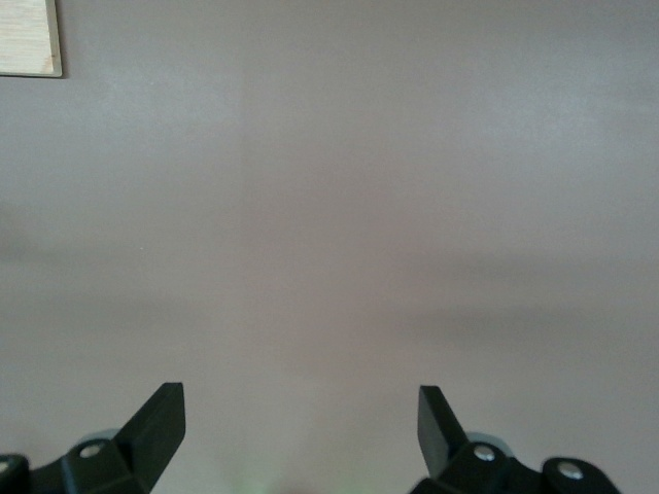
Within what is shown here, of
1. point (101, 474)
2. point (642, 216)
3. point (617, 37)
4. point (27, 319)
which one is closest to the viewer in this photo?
point (101, 474)

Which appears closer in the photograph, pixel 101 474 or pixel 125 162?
pixel 101 474

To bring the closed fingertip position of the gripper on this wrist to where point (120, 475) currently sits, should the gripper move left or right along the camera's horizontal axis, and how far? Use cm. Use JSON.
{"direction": "left", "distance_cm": 4.2}

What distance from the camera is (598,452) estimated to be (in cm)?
61.3

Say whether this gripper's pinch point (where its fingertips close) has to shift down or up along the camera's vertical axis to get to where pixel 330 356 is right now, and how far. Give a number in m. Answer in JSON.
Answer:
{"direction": "down", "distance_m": 0.098}

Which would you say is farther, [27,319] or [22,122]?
[27,319]

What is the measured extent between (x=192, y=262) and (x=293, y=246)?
14.5 centimetres

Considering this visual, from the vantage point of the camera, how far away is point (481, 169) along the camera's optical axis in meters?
0.525

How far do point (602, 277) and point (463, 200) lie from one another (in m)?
0.230

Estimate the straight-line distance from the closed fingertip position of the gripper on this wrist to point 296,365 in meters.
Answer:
0.440

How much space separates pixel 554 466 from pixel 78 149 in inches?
23.91

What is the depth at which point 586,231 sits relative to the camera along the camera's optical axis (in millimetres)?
541

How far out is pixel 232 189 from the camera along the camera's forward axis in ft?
1.750

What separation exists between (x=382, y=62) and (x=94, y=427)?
2.229 feet

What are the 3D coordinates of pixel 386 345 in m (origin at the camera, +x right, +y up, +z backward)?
(0.079, -0.140, -0.579)

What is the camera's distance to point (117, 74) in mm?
504

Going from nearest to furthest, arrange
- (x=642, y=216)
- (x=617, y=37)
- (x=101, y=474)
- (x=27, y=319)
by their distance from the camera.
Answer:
(x=101, y=474)
(x=617, y=37)
(x=642, y=216)
(x=27, y=319)

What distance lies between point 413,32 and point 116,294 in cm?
53.3

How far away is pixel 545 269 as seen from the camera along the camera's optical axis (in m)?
0.553

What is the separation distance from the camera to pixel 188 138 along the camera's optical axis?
52.0 cm

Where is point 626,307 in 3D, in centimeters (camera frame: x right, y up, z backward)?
(42.1, -8.4, -56.4)

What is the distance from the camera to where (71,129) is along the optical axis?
0.518 m

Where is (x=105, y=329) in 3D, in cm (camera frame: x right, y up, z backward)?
(-33.1, -11.9, -57.7)

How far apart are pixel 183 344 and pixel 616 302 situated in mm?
626

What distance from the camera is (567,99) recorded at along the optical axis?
0.506m

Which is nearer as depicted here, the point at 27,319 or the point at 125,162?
the point at 125,162

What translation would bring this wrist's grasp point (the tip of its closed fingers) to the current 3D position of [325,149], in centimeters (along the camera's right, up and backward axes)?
(0.3, 18.9, -35.8)
